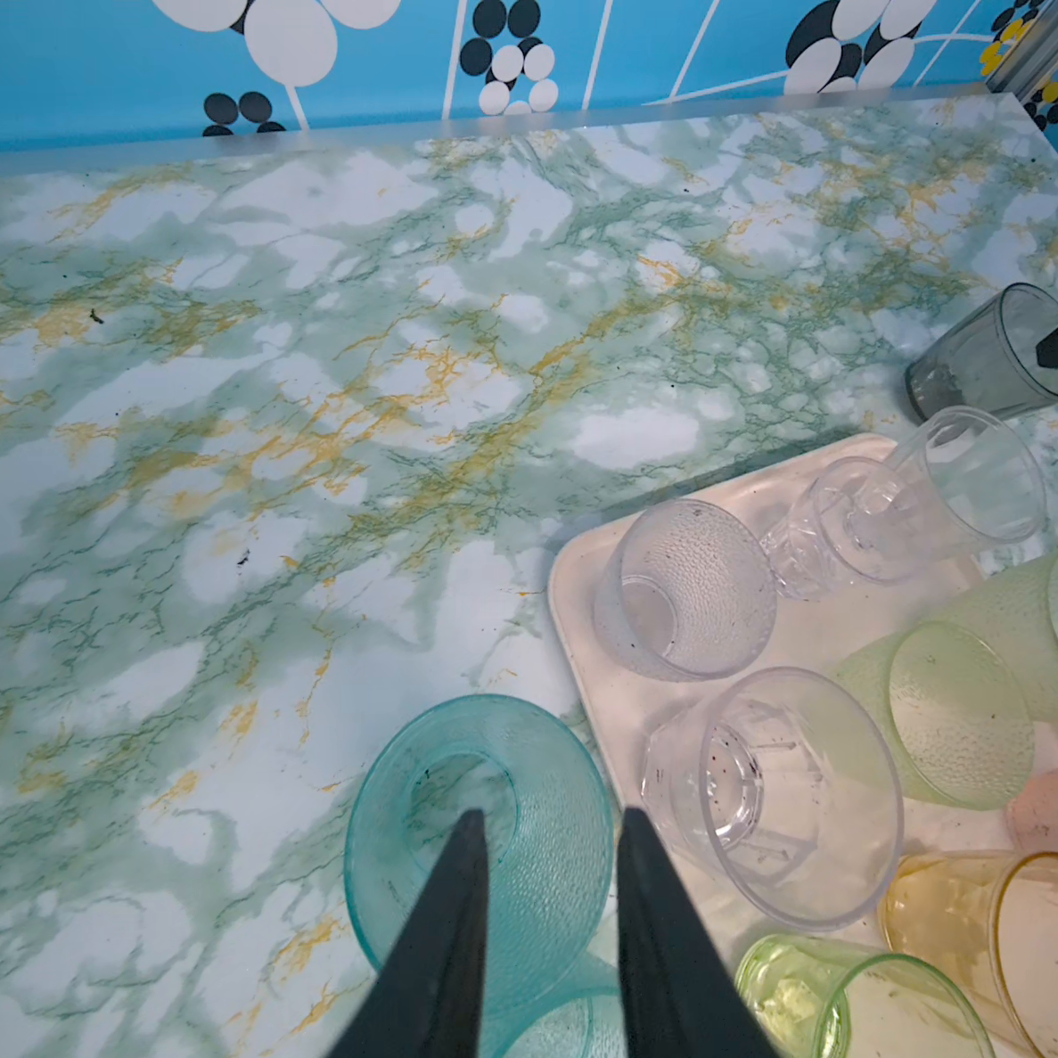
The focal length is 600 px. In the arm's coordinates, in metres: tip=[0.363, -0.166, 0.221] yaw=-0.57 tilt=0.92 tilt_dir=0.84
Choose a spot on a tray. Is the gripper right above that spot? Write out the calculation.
Tray: pixel (824, 629)
Going straight down, the gripper lands at: (451, 809)
Error right in the image ≈ 0.211 m
Error up in the image ≈ 0.086 m
Image right, in the arm's axes = (cos(yaw), sin(yaw)) = (cos(-0.57), sin(-0.57)) = (0.842, -0.540)
Image up, in the arm's axes = (-sin(yaw), cos(yaw)) = (0.540, 0.842)
Move = error right × image right + error up × image up = 0.211 × (0.842, -0.540) + 0.086 × (0.540, 0.842) = (0.224, -0.042) m
Goal = tip + move = (0.363, -0.166) + (0.224, -0.042) = (0.587, -0.208) m
Distance to move = √(0.224² + (-0.042)²) = 0.228 m
Lined up (within 0.02 m)? 0.228 ≥ 0.02, so no
